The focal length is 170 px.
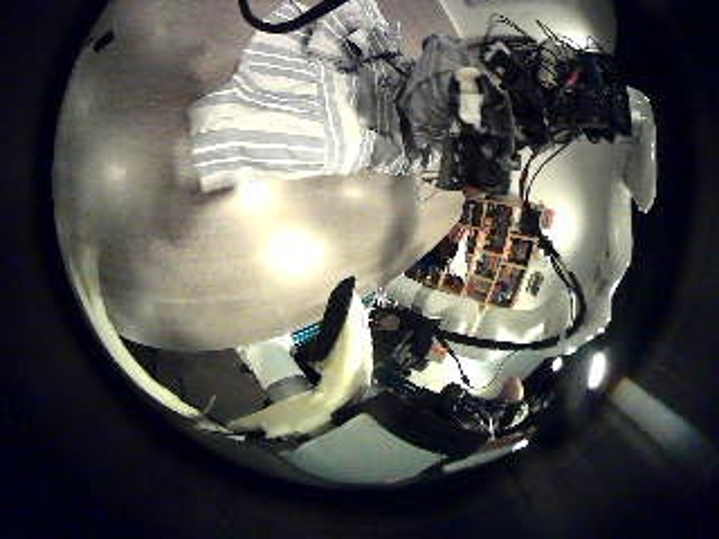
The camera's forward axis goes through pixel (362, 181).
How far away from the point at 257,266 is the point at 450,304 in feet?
1.710

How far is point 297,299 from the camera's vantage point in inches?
8.64

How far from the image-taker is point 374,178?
31.3cm

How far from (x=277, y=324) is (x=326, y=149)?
27.3 centimetres

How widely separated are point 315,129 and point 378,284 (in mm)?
372

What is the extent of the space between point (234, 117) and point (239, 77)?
40 mm

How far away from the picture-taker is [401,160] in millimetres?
295

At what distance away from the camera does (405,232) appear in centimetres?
42.3

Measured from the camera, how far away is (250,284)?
0.169m

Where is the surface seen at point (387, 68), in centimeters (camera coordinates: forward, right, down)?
(26.2, 4.4, -19.9)

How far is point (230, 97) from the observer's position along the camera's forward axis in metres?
0.102

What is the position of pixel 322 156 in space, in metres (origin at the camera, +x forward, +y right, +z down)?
(0.171, -0.041, -0.026)

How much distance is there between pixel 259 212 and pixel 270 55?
172 mm

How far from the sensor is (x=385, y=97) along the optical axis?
25.7 cm

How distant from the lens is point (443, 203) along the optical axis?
2.026 feet

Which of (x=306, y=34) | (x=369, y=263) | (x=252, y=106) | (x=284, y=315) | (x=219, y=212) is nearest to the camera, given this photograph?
(x=252, y=106)

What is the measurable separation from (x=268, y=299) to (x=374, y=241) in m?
0.219

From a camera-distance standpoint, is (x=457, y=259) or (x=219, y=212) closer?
(x=219, y=212)

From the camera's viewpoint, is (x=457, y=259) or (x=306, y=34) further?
(x=457, y=259)

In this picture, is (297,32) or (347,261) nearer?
(297,32)

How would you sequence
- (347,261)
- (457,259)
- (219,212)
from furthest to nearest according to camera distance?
1. (457,259)
2. (347,261)
3. (219,212)

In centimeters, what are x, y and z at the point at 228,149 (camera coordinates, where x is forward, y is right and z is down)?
(10.5, -10.1, -2.4)

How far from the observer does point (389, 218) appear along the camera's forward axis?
36.3 cm
